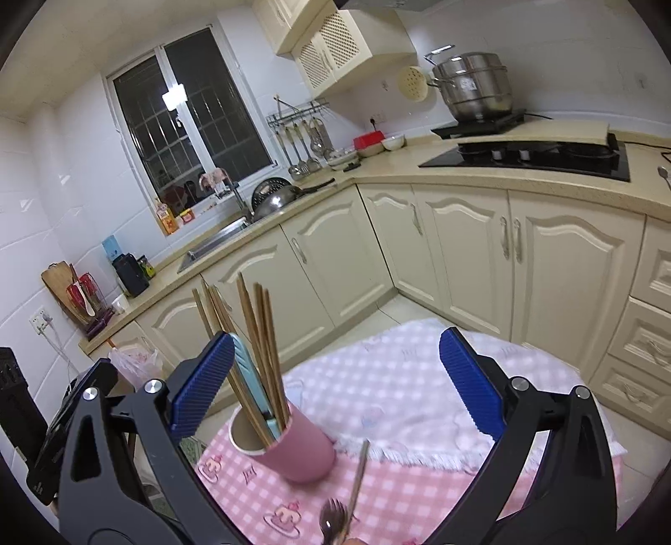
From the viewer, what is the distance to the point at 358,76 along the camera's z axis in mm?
1268

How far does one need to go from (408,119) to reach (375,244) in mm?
818

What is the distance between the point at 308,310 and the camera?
1321 millimetres

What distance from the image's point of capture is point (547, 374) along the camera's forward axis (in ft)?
0.698

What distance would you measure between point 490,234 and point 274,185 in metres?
1.133

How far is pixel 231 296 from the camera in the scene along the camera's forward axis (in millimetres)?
1116

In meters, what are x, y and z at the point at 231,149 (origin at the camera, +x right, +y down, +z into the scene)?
(-0.714, -0.732, 1.531)

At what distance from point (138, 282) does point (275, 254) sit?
81.0 cm

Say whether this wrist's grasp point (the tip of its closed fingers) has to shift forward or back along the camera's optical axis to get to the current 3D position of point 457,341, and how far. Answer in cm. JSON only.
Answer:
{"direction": "back", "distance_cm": 3.3}

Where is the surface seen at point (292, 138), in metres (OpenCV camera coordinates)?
(-0.306, -0.808, 1.595)

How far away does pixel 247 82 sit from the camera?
136.1 centimetres

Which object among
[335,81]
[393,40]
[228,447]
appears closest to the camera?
[228,447]

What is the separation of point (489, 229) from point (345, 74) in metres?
1.112

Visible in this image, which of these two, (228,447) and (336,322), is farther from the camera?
(336,322)

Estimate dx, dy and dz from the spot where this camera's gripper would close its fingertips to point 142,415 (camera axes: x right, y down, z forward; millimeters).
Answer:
(-58, 9, -81)

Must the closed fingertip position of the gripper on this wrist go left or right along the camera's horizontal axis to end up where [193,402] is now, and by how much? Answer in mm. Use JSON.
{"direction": "left", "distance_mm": 51}

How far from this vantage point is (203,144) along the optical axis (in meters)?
1.428

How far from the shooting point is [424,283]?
1228 millimetres

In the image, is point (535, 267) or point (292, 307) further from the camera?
point (292, 307)

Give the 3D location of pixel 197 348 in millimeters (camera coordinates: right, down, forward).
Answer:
(-692, 443, 1089)

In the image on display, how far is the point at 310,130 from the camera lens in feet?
5.333

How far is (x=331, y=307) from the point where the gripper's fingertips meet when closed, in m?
1.276

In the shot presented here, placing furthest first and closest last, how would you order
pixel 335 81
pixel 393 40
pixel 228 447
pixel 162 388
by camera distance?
pixel 335 81
pixel 393 40
pixel 228 447
pixel 162 388

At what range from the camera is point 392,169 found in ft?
3.487

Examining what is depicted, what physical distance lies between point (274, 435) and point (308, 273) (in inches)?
41.16

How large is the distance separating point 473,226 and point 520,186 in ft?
0.819
